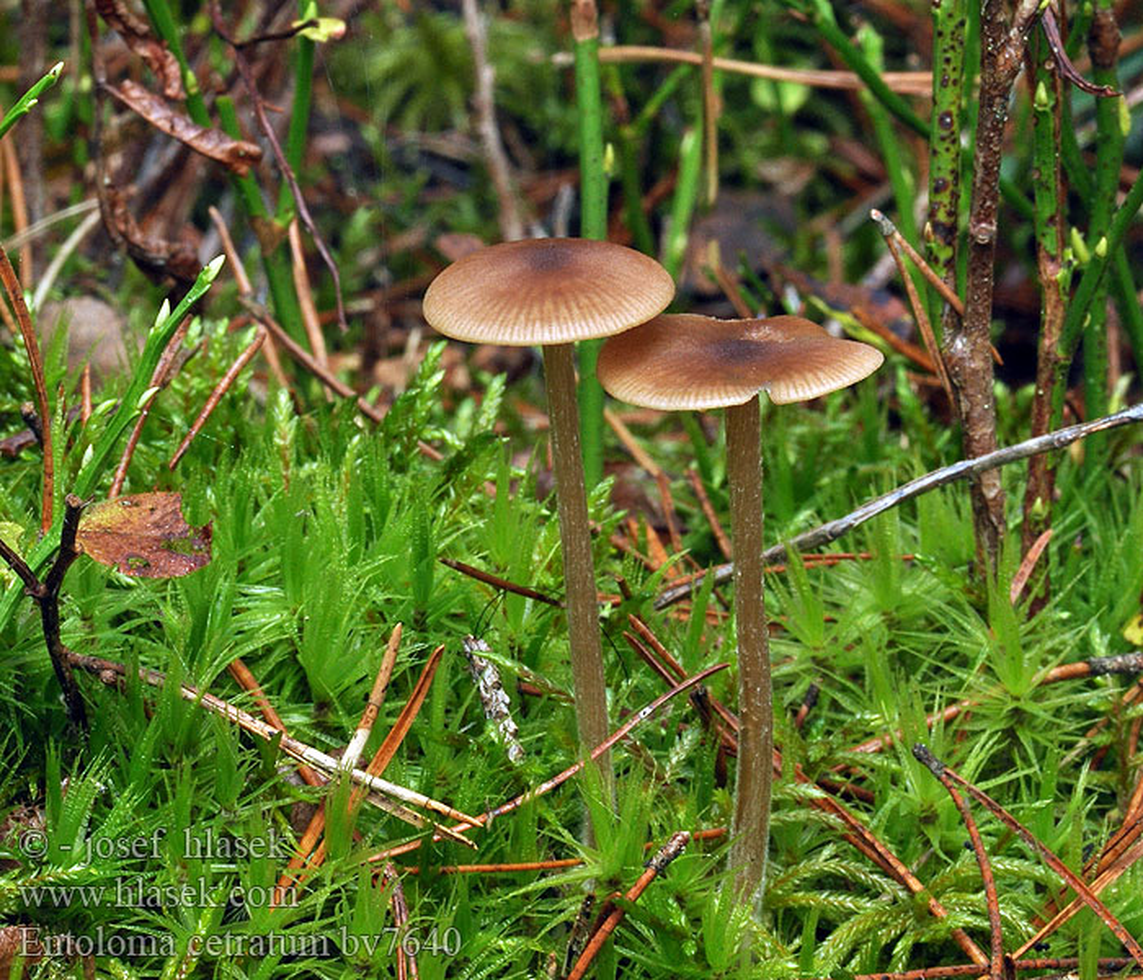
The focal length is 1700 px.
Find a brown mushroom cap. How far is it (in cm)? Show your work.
Location: (730, 363)
Endpoints: (596, 366), (880, 356)
Size in the image = sqrt((880 - 596)^2 + (366 - 356)^2) = 284 px
Real size: about 2.9 cm
Distance from the camera = focal length * real size / size in the image = 1700 * 2.9 / 284 = 17.4 cm
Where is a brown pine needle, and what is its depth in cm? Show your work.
Location: (578, 765)
Endpoints: (369, 859), (725, 667)
Size in the image = sqrt((725 - 369)^2 + (859 - 667)^2) = 404 px
Real size: about 4.5 cm
Distance from the camera = focal length * real size / size in the image = 1700 * 4.5 / 404 = 18.9 cm
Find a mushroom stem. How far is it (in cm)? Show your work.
Location: (751, 650)
Endpoints: (747, 405), (756, 900)
Size in the image = sqrt((756 - 747)^2 + (900 - 405)^2) = 495 px
Real size: about 5.3 cm
Distance from the camera = focal length * real size / size in the image = 1700 * 5.3 / 495 = 18.2 cm
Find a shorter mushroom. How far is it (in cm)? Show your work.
Location: (733, 389)
Endpoints: (729, 320), (758, 899)
Size in the image = sqrt((758 - 729)^2 + (899 - 320)^2) = 580 px
Real size: about 6.0 cm
Distance from the camera = focal length * real size / size in the image = 1700 * 6.0 / 580 = 17.6 cm
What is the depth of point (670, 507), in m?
0.249
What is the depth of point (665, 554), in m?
0.242
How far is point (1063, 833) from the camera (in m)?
0.195
